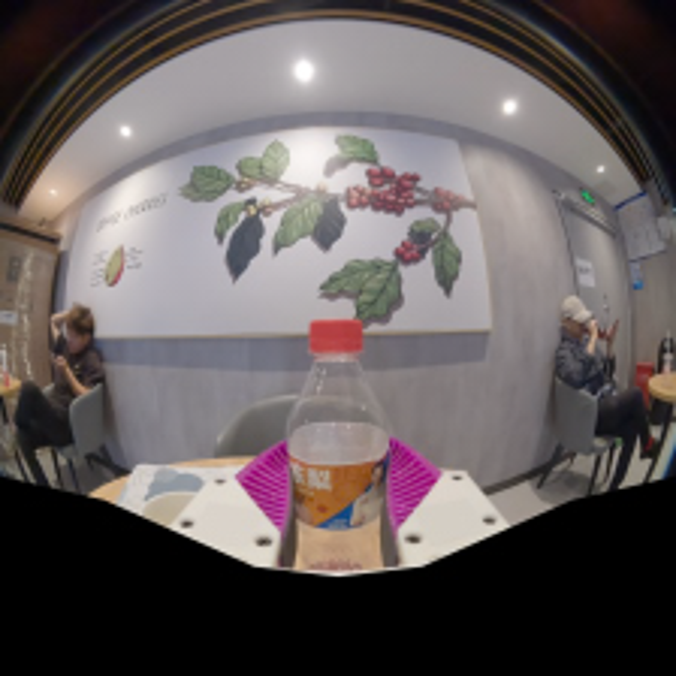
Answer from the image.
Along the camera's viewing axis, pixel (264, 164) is one hundred nineteen centimetres out.
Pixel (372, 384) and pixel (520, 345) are ninety centimetres apart.
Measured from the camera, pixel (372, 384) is one hundred twenty-three centimetres away.
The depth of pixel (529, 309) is one hundred twenty-six centimetres.
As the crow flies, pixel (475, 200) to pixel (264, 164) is one hundred twenty centimetres.
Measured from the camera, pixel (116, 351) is one hundred twenty-two centimetres away.
